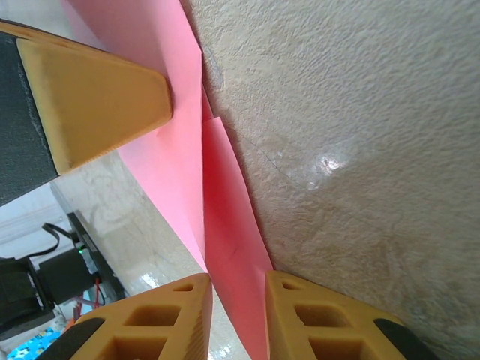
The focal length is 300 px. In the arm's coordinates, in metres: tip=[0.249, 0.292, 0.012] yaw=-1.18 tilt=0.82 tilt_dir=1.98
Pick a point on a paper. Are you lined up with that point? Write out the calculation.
Paper: at (226, 202)
Going straight down, the gripper lands at: (253, 275)
Offset right in the picture ≈ -0.012 m
Offset up in the picture ≈ 0.022 m
Picture right, in the arm's axes = (cos(yaw), sin(yaw)) = (cos(-1.18), sin(-1.18)) = (0.381, -0.925)
Picture up, in the arm's axes = (-sin(yaw), cos(yaw)) = (0.925, 0.381)
Move = offset right × picture right + offset up × picture up = -0.012 × (0.381, -0.925) + 0.022 × (0.925, 0.381) = (0.016, 0.019) m
Target = tip + move = (0.249, 0.292) + (0.016, 0.019) = (0.265, 0.311) m
Length of the move = √(0.016² + 0.019²) = 0.025 m
Lined up (within 0.02 m)? 0.025 ≥ 0.02, so no
